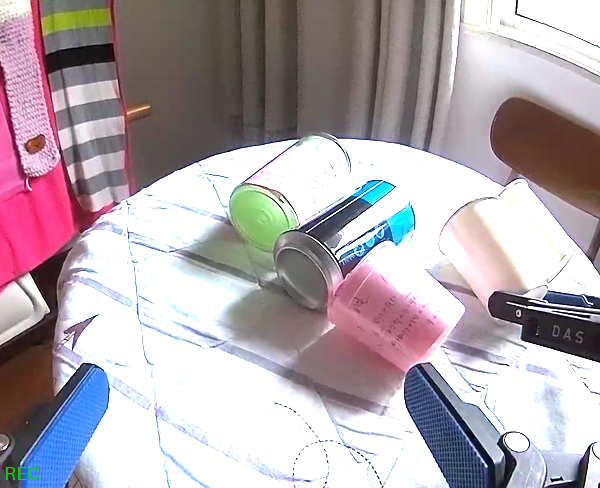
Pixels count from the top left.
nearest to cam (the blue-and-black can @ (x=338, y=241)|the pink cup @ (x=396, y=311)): pink cup
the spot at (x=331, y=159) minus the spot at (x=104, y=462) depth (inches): 7.3
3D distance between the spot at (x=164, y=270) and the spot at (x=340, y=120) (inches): 35.8
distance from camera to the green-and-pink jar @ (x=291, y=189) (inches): 10.8
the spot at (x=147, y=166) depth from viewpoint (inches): 50.2
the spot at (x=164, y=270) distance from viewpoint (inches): 10.7
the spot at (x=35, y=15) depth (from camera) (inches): 22.1
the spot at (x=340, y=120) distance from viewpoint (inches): 41.5
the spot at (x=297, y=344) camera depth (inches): 8.9
